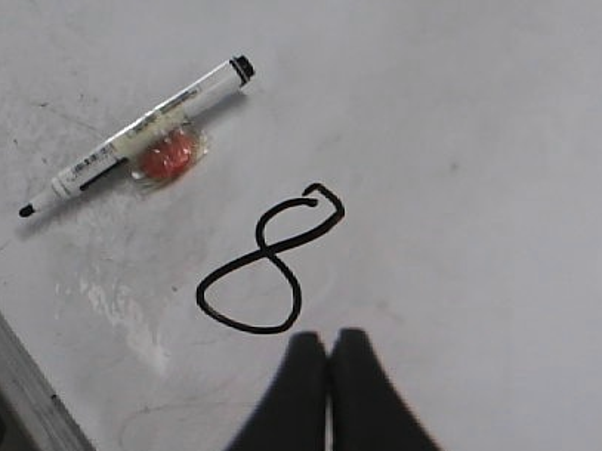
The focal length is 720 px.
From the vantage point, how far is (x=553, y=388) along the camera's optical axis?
295 millimetres

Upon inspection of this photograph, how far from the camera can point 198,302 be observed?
13.75 inches

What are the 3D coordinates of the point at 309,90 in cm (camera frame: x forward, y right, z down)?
(38.9, 0.5, -7.3)

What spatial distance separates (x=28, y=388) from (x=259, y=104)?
180 millimetres

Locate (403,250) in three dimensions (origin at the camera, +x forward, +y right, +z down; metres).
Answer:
(0.336, 0.048, 0.012)

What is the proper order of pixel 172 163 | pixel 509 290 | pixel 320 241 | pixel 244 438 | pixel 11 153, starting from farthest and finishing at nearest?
pixel 11 153 > pixel 172 163 > pixel 320 241 > pixel 509 290 > pixel 244 438

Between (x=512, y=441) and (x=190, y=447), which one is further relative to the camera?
(x=190, y=447)

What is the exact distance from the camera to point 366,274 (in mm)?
336

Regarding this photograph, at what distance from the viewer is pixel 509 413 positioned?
295 mm

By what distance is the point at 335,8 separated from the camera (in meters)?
0.41

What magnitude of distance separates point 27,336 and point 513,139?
0.830 ft

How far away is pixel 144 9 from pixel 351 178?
0.18m

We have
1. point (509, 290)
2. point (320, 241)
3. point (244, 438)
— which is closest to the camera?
point (244, 438)

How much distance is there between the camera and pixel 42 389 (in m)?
0.34

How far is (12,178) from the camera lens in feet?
1.33

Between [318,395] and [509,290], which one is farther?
[509,290]

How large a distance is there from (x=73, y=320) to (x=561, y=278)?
0.23 meters

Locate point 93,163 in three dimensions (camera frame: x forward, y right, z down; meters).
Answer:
(0.380, -0.107, -0.032)

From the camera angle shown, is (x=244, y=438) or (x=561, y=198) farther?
(x=561, y=198)

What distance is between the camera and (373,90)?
0.38 m

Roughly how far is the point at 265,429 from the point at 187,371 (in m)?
0.26

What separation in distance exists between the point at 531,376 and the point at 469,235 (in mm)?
68

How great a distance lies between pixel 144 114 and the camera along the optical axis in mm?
406
